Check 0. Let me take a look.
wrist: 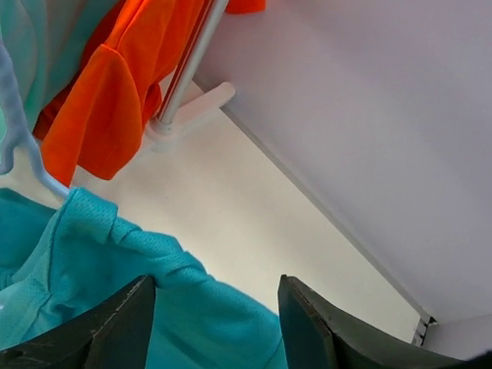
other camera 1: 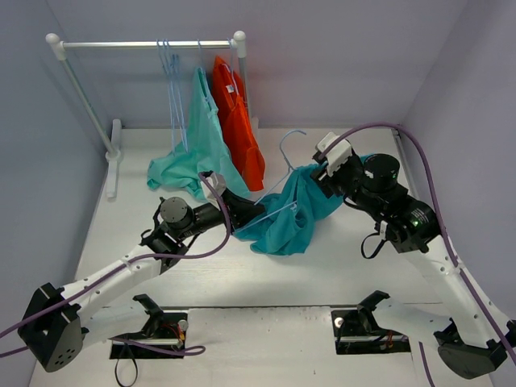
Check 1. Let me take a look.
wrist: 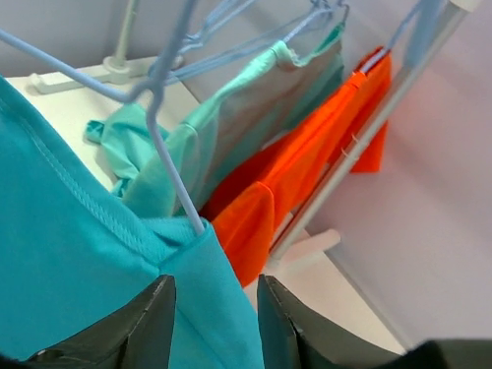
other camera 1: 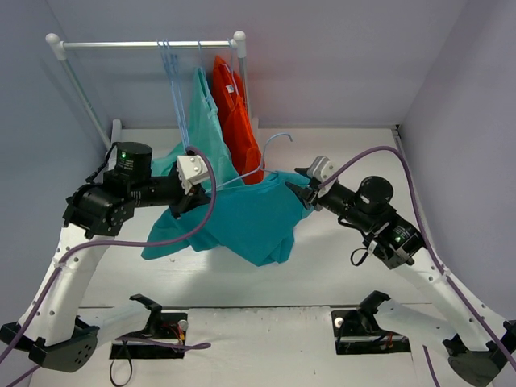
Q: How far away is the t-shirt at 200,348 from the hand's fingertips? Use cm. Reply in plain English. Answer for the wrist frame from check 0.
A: Something like 4.5 cm.
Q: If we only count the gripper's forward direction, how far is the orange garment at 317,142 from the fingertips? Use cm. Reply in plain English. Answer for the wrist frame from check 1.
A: 20.9 cm more.
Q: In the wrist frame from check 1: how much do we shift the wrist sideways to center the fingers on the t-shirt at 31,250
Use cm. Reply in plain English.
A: I'd say 10.3 cm left.
